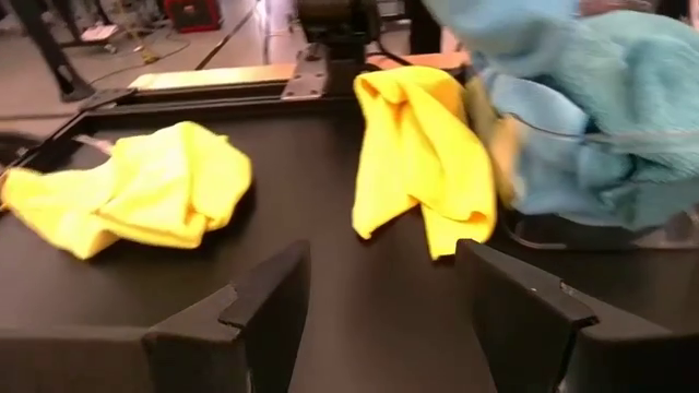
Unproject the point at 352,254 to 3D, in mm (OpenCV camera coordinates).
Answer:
(0, 44, 283)

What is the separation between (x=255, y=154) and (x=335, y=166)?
100 millimetres

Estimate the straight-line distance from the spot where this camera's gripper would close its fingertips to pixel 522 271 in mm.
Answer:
41

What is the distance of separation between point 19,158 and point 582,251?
585mm

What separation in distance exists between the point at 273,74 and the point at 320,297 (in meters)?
0.413

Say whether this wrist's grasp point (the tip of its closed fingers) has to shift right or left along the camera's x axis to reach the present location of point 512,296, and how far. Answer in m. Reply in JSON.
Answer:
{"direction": "right", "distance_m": 0.024}

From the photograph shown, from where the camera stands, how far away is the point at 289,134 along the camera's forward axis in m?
0.427

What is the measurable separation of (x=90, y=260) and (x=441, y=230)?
0.987 feet

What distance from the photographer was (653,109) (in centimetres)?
20.5

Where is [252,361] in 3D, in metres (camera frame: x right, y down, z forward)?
(-0.018, 0.029, 0.063)

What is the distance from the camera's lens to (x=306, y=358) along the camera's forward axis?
0.223 meters

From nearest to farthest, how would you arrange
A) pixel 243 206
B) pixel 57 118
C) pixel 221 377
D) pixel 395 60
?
pixel 221 377 → pixel 243 206 → pixel 395 60 → pixel 57 118

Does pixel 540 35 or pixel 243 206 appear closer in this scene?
pixel 540 35

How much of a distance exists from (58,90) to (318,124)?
3517mm

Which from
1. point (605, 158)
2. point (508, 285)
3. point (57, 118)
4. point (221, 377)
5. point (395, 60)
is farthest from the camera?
point (57, 118)

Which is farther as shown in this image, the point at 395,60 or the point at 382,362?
the point at 395,60

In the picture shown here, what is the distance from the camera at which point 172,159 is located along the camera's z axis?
29.7cm

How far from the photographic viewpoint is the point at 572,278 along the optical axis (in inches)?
9.71

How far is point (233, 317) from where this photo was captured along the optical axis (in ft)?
0.203

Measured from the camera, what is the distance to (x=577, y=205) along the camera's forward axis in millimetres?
243

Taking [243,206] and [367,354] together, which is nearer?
[367,354]

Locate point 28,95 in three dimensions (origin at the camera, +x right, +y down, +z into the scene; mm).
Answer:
(-2641, -855, 2859)

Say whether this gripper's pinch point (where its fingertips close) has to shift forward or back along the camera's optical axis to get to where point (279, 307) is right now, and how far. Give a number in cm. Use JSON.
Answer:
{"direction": "back", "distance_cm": 3.3}

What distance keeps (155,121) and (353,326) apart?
414mm

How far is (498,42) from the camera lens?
0.770 feet

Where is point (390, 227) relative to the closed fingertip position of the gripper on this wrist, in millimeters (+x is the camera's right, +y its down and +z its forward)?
(22, 4, 191)

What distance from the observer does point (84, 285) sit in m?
0.284
